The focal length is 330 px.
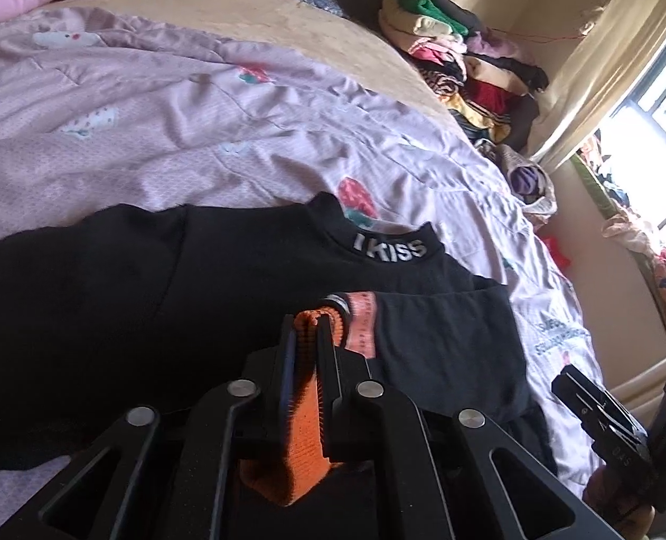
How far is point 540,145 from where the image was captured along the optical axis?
147.1 centimetres

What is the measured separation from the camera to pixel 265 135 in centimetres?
32.8

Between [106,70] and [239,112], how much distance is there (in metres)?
0.177

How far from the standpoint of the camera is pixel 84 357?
0.418ft

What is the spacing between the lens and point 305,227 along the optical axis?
0.851ft

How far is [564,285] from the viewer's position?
0.583m

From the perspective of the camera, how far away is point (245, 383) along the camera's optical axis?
0.083 m

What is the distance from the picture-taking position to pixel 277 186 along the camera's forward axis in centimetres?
29.1

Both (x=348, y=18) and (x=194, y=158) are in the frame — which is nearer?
(x=194, y=158)

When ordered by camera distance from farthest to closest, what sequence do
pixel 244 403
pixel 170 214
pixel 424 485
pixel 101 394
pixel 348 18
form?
pixel 348 18, pixel 170 214, pixel 101 394, pixel 244 403, pixel 424 485

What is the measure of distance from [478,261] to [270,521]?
391 millimetres

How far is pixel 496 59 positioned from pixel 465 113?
0.413 metres

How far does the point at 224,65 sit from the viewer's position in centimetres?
36.8

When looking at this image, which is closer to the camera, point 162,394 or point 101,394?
point 101,394

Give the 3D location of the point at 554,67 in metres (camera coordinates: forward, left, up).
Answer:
(1.400, -1.452, 1.228)

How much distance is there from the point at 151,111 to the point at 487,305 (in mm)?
411

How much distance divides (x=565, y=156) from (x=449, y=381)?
184.8 cm

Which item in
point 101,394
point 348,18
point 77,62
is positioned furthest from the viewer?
point 348,18

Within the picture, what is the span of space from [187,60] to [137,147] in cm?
20.5

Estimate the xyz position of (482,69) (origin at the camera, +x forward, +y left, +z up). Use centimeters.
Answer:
(131.4, -79.8, 100.7)

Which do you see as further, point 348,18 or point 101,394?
point 348,18

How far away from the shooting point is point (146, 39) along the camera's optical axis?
0.293 metres

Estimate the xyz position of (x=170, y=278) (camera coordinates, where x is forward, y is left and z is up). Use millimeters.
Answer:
(181, 98, -6)
